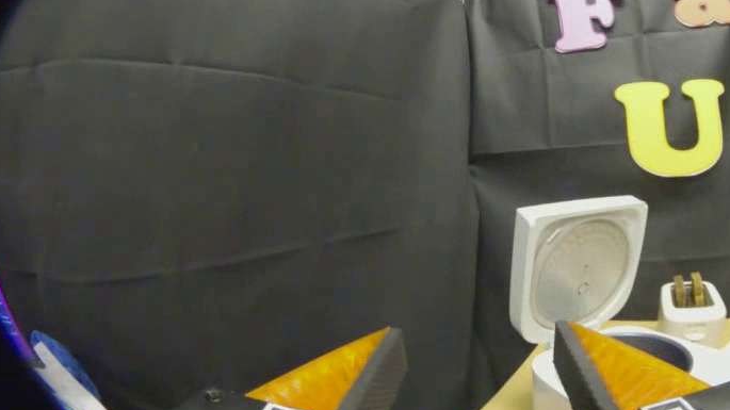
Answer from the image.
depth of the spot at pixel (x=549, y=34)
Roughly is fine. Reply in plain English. About 980 mm.
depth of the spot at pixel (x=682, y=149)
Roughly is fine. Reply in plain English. About 653 mm.
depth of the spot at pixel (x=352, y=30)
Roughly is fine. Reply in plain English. About 873 mm.
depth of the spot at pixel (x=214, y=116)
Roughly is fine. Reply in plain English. About 640 mm.
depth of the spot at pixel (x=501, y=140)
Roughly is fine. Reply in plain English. About 1129 mm.
